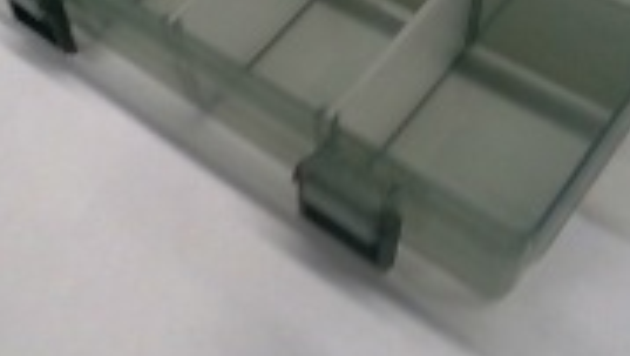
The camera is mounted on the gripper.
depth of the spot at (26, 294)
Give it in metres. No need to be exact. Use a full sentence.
The distance between the lens and the spot at (26, 294) is 0.20 metres.

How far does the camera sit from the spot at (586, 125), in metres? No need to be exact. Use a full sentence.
Along the camera's viewing axis, the spot at (586, 125) is 0.21 metres out.

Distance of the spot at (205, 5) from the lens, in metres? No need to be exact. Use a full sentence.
The depth of the spot at (205, 5) is 0.19 metres.

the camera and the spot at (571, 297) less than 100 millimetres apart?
No

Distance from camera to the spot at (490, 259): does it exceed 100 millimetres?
Yes

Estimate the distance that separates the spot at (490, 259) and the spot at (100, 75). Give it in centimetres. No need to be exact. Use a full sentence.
Going straight from the spot at (490, 259) to the spot at (100, 75) covers 13 centimetres.

